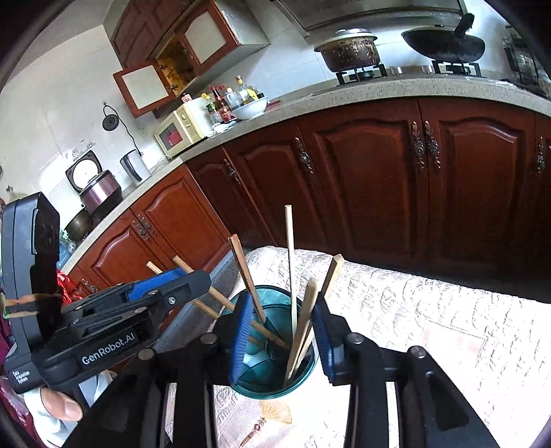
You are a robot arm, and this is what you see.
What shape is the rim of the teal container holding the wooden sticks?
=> Round
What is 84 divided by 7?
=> 84 divided by 7 is 12.
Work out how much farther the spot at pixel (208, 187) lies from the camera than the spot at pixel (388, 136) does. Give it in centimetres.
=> How much farther the spot at pixel (208, 187) is than the spot at pixel (388, 136) from the camera: 68.5 cm.
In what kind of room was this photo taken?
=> A kitchen
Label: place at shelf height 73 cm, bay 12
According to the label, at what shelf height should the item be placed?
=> The item should be placed at a shelf height of 73 cm.
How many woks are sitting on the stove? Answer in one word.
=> One
